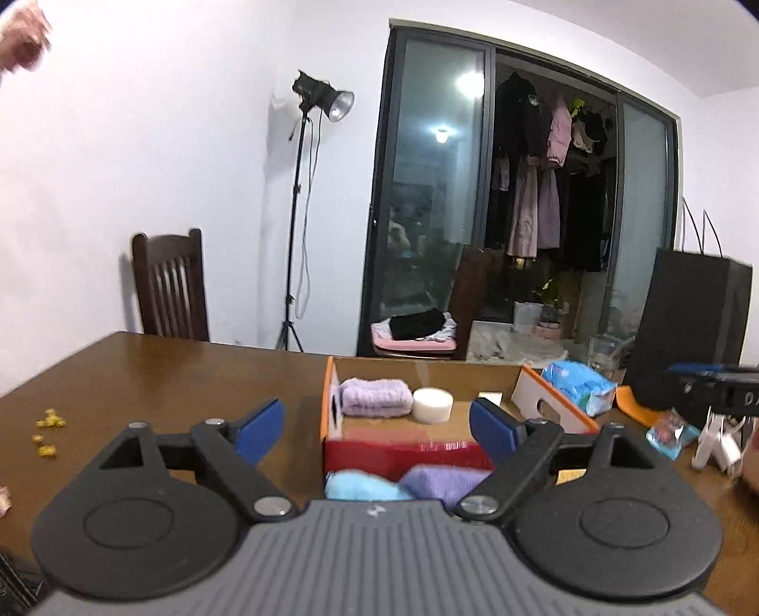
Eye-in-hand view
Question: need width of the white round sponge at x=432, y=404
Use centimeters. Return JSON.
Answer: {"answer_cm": 5.8}

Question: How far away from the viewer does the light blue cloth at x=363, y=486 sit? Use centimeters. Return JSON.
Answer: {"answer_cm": 26.6}

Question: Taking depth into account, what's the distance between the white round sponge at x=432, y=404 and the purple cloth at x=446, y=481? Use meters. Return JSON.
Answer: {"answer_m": 0.208}

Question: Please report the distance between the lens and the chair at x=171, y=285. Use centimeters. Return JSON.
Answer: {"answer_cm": 87.9}

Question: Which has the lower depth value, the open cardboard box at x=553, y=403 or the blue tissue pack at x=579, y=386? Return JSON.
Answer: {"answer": "open cardboard box"}

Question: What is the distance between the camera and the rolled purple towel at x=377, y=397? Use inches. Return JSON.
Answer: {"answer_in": 19.1}

